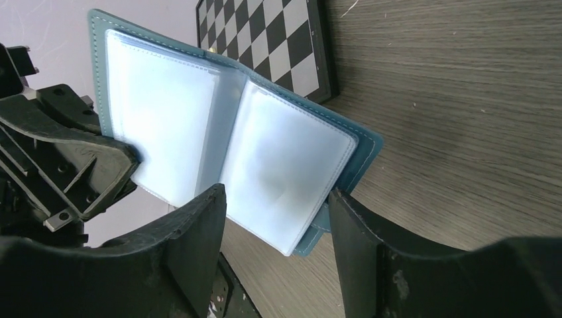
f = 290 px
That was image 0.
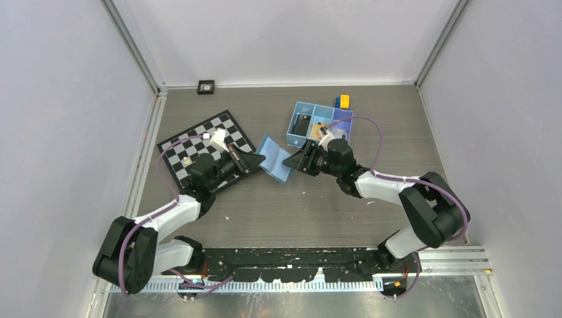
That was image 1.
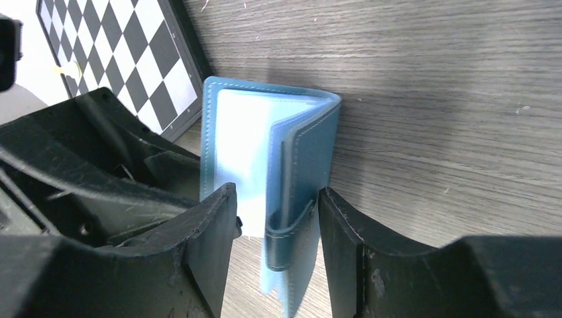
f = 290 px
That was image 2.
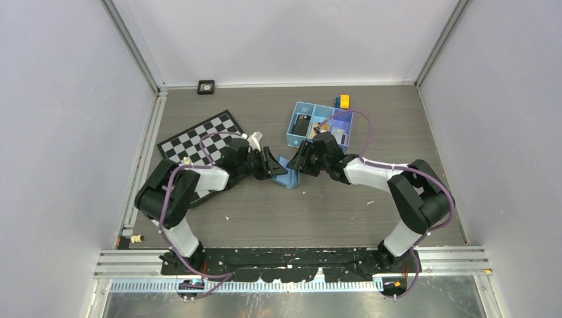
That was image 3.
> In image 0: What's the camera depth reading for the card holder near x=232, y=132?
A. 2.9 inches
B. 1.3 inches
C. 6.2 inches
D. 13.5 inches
C
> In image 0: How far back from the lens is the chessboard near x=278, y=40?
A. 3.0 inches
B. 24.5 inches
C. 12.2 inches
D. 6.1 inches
C
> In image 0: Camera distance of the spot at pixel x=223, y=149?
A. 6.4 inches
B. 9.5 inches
A
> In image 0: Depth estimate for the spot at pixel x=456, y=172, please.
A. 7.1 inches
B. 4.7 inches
A
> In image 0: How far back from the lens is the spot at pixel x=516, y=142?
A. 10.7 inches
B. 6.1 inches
B
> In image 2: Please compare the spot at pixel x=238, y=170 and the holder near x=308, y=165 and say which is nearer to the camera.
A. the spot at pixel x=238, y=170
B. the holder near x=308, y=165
B
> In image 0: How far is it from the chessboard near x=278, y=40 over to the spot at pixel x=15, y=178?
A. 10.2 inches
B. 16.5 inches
A
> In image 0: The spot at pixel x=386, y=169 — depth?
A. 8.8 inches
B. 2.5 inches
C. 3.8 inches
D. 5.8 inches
A
